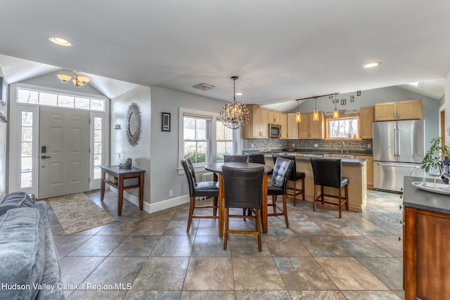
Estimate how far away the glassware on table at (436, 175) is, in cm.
170.6
